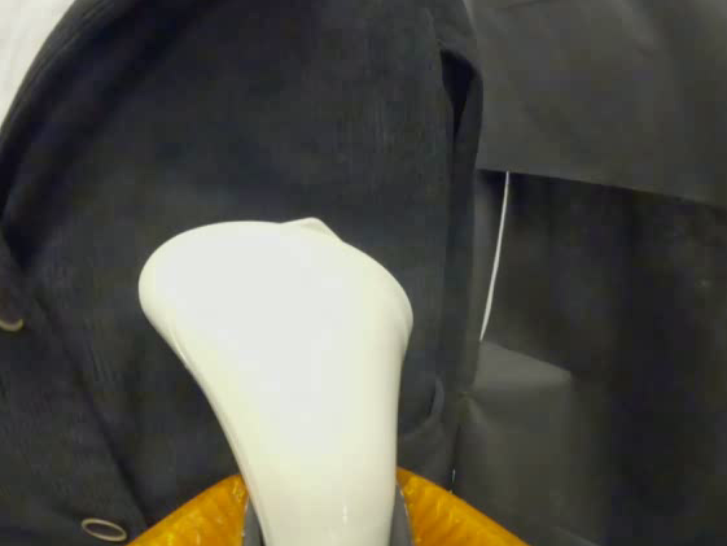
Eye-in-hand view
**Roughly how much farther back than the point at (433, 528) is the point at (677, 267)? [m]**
0.401 m

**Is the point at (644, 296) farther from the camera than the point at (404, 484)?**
yes

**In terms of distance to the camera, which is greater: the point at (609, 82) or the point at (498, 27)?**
the point at (498, 27)

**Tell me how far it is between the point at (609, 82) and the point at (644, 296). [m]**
0.370 m

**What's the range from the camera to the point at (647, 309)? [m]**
0.546 m

